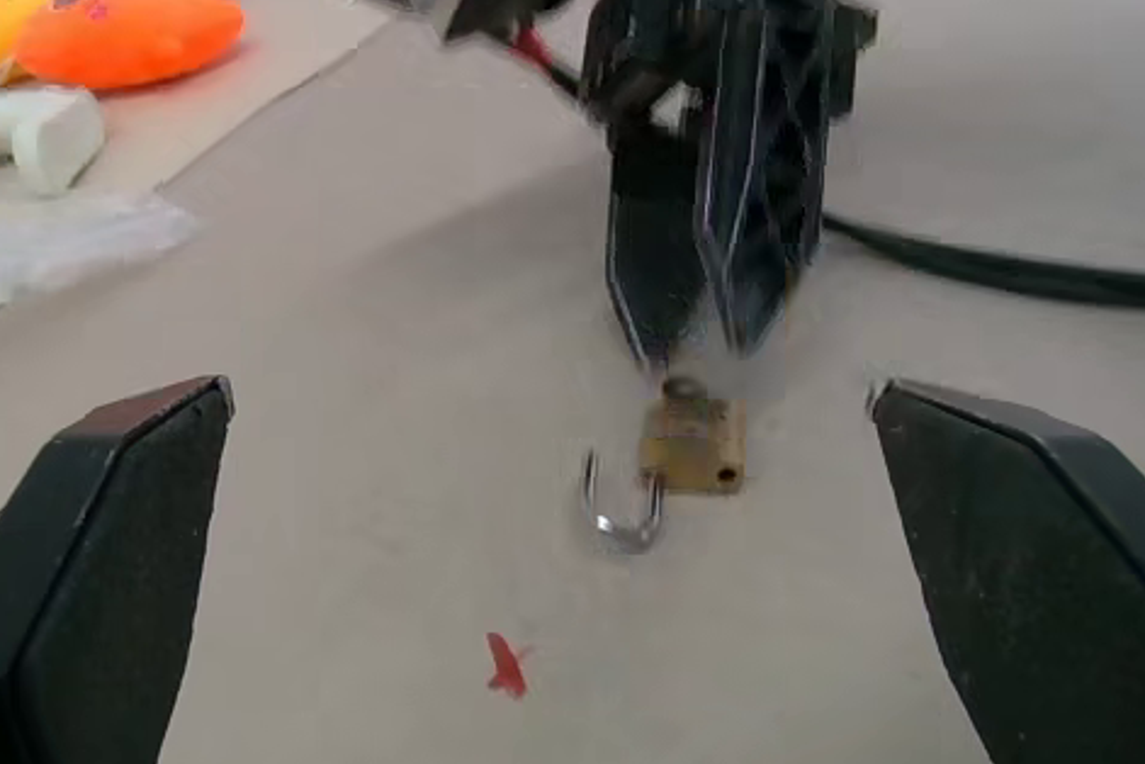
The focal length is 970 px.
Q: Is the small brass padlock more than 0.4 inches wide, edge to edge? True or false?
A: true
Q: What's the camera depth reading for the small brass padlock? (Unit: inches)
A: Roughly 9.0 inches.
